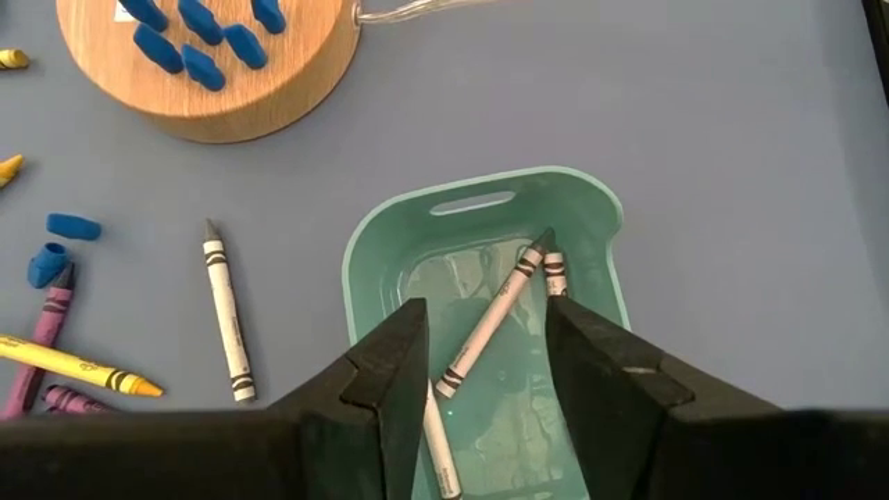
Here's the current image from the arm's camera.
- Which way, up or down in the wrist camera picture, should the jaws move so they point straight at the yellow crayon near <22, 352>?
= down
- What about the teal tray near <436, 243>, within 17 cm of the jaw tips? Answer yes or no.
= Yes.
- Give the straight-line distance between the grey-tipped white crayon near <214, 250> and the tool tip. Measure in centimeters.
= 16.7
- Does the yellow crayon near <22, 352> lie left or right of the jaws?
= left
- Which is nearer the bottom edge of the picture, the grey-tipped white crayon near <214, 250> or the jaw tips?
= The jaw tips.
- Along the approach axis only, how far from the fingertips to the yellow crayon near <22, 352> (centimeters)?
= 8.2
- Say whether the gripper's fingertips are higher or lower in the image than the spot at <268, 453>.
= Higher.
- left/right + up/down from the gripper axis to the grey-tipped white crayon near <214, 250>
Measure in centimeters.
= left 12.2, then down 2.3
